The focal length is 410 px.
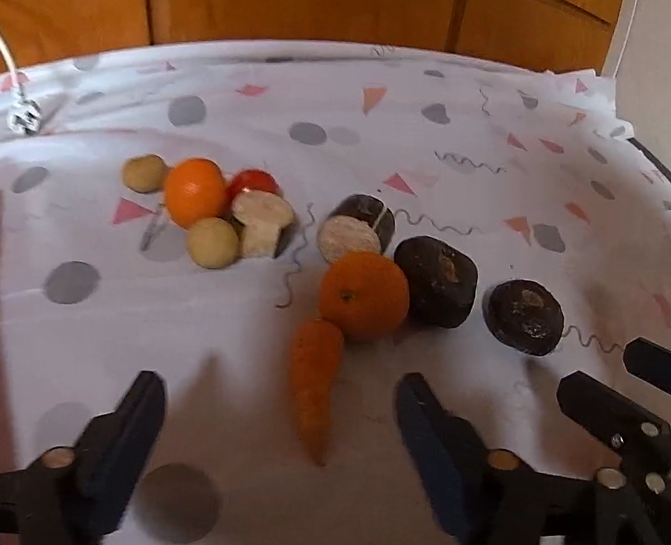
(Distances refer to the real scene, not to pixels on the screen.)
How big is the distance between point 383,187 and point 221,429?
0.195 m

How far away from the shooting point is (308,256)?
0.707 feet

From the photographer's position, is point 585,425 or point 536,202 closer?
point 585,425

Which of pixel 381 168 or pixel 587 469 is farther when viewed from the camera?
pixel 381 168

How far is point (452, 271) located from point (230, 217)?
116 millimetres

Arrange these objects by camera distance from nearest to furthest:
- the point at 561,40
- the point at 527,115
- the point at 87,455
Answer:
the point at 87,455 → the point at 527,115 → the point at 561,40

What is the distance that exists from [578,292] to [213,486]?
0.239 meters

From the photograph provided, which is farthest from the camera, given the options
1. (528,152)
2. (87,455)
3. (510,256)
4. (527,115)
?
(527,115)

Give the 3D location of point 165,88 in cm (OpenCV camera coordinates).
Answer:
(-16.0, -18.0, 33.6)

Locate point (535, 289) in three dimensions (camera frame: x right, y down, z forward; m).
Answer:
(0.107, 0.009, 0.196)

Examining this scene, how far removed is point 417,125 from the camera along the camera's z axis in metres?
0.351

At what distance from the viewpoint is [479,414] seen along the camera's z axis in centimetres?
16.2

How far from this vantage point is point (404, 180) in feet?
0.941

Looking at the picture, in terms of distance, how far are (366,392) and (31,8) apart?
0.498m

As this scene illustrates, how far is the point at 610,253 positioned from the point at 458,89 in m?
0.223

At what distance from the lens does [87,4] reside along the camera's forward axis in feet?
1.007

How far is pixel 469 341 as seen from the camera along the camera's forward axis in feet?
0.628

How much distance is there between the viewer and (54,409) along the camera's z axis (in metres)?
0.126

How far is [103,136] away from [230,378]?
22.5cm

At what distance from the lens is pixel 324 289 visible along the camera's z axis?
173 millimetres

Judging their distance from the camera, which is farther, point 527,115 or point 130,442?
point 527,115

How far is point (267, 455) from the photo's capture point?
136mm

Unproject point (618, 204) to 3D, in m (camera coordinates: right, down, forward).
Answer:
(0.298, -0.068, 0.340)
